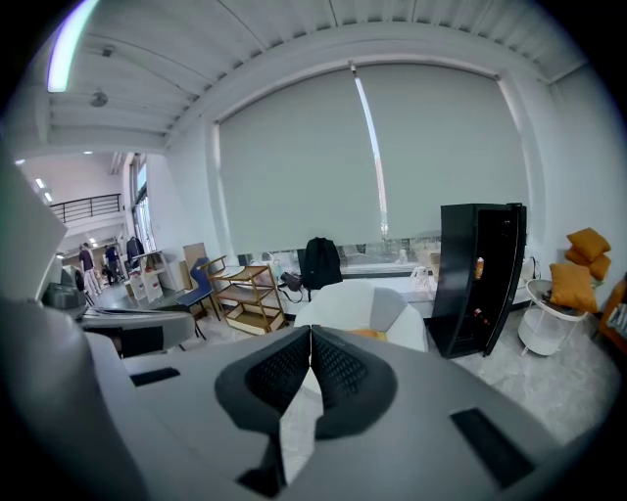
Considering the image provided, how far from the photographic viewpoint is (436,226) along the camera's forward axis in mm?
1039

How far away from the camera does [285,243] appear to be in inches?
59.74

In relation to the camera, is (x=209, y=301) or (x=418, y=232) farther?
(x=209, y=301)

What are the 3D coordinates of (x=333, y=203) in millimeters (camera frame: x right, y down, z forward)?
(185, -447, 1284)

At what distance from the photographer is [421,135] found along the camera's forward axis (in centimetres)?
87.9

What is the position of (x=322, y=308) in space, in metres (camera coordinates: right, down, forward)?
(0.075, 0.428, 1.086)

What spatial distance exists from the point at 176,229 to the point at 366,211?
8.544ft

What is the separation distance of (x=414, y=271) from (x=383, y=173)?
87.3 cm

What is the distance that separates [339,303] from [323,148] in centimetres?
134.0

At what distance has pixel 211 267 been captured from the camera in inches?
62.79

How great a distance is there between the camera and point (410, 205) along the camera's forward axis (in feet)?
3.53

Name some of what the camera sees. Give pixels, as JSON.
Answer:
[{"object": "orange cushion", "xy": [371, 334]}]

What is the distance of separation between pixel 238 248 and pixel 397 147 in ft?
6.42

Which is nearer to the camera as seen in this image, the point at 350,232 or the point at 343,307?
the point at 343,307

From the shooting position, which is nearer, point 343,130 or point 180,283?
point 343,130

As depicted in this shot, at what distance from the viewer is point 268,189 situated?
141.6 cm

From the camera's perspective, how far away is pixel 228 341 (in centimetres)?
125.4

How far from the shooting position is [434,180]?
3.127 feet
